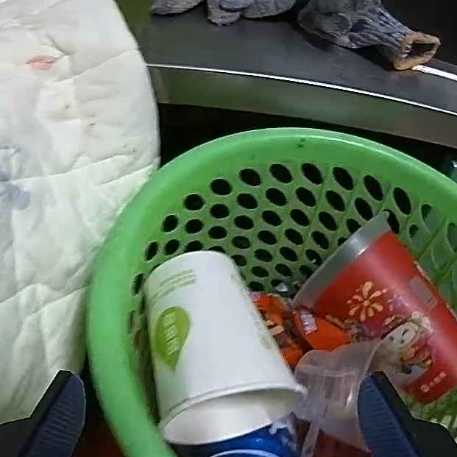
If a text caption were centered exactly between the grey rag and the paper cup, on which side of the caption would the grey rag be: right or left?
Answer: right
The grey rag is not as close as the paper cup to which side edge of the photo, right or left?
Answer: left
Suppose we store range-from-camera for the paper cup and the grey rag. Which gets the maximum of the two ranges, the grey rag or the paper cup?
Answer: the grey rag
